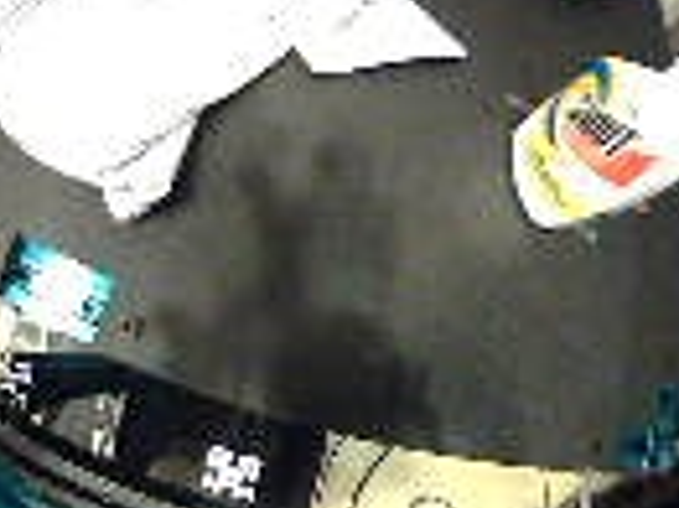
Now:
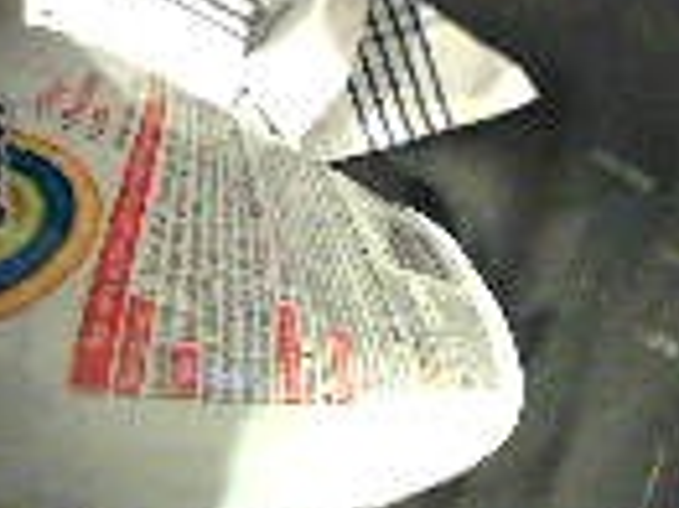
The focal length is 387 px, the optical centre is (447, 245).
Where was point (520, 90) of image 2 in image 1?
[458, 52]
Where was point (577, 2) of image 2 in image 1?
[487, 18]
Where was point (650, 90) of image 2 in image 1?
[540, 70]
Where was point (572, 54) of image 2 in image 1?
[487, 44]
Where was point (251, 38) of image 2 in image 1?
out of view
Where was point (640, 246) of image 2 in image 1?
hidden
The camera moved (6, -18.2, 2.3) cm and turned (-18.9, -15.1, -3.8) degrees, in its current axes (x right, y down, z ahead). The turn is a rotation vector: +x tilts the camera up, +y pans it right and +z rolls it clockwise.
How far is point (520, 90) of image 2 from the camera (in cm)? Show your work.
Match in image 1: (458, 52)
Lens distortion: too large to triangulate
Depth by eye ≈ 22.9 cm
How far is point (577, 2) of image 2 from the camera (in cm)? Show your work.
Match in image 1: (487, 18)
Lens distortion: too large to triangulate
Depth by eye ≈ 24.2 cm
